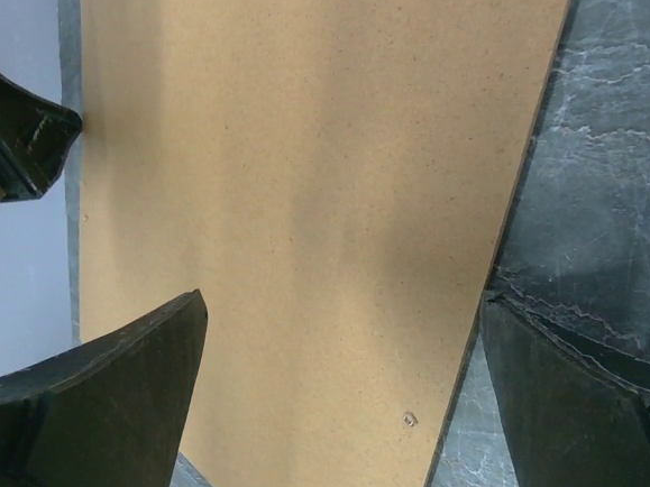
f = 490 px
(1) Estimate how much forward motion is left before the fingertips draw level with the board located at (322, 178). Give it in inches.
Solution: about 2.4 in
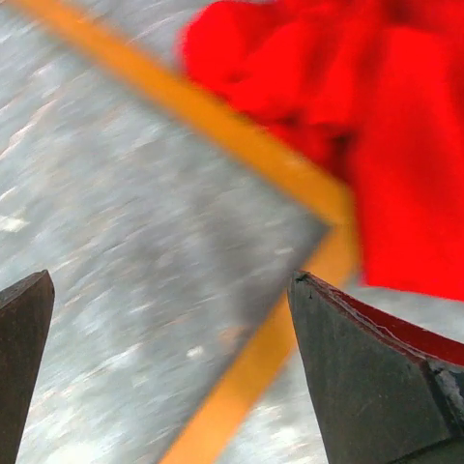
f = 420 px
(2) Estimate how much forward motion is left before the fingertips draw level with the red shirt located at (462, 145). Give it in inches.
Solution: about 2.6 in
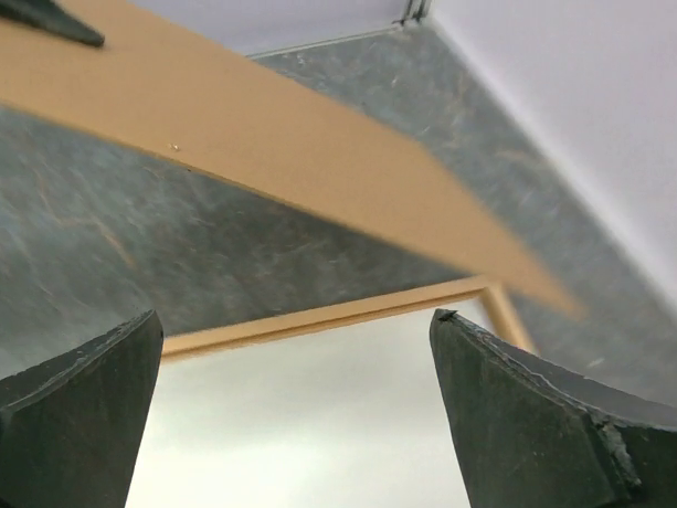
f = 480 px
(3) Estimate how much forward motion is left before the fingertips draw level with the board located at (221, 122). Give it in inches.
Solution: about 6.3 in
